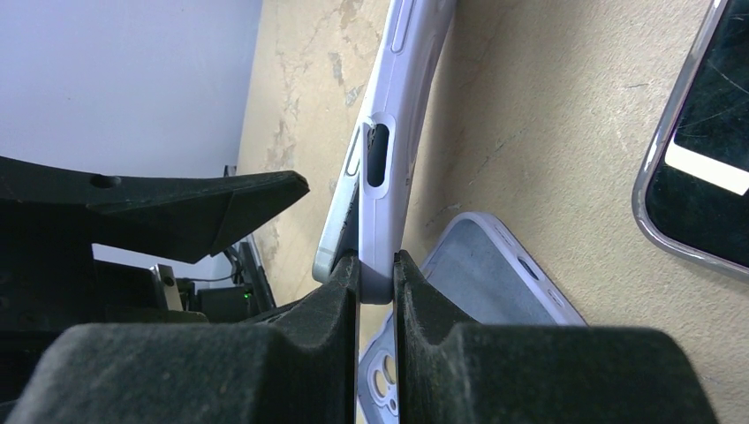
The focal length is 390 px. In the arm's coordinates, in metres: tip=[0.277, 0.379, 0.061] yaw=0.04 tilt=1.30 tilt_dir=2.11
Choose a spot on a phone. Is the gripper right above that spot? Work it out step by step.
Phone: pixel (690, 199)
Going straight down, the gripper lands at: (461, 257)
Error right in the image ≈ 0.090 m
Error up in the image ≈ 0.013 m
Image right, in the arm's axes = (cos(yaw), sin(yaw)) = (cos(0.04), sin(0.04)) = (0.999, 0.040)
Image up, in the arm's axes = (-sin(yaw), cos(yaw)) = (-0.040, 0.999)
Move = error right × image right + error up × image up = 0.090 × (0.999, 0.040) + 0.013 × (-0.040, 0.999) = (0.089, 0.017) m
Goal = tip + move = (0.277, 0.379) + (0.089, 0.017) = (0.366, 0.396) m
Length of the move = √(0.089² + 0.017²) = 0.091 m
Lined up (within 0.02 m)? 0.091 ≥ 0.02, so no
